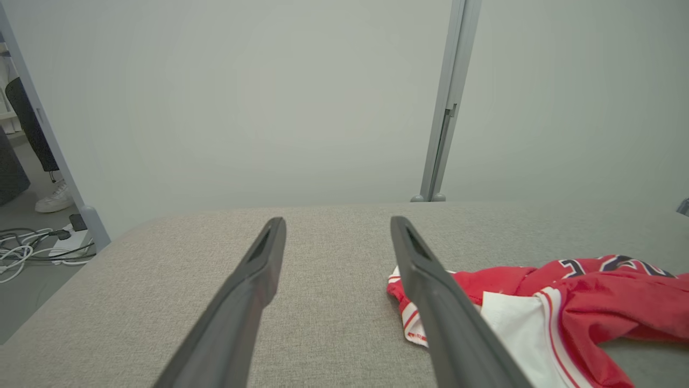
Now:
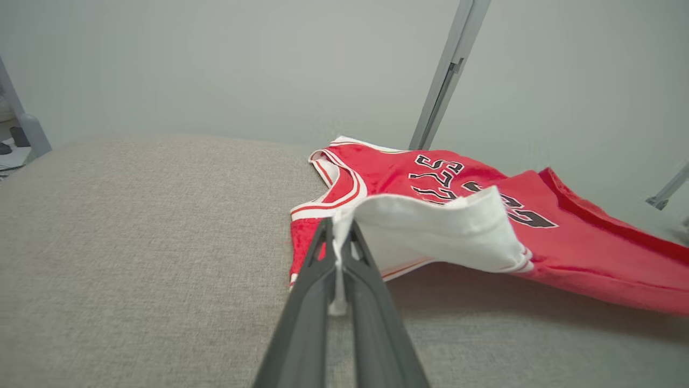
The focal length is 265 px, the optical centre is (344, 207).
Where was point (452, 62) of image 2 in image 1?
[447, 109]
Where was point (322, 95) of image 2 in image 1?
[333, 155]
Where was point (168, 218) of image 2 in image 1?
[215, 292]
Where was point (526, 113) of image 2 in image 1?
[529, 140]
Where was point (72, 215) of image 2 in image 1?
[140, 298]
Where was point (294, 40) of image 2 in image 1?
[304, 115]
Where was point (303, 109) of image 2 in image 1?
[318, 169]
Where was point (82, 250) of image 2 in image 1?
[152, 328]
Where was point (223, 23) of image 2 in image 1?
[244, 111]
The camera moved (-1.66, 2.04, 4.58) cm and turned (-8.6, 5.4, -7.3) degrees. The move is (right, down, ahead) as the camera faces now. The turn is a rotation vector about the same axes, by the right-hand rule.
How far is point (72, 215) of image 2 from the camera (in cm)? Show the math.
In image 1: (140, 298)
Lens distortion: too large to triangulate
Depth: about 22.2 cm
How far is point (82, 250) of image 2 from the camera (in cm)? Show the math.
In image 1: (152, 328)
Lens distortion: too large to triangulate
Depth: about 19.5 cm
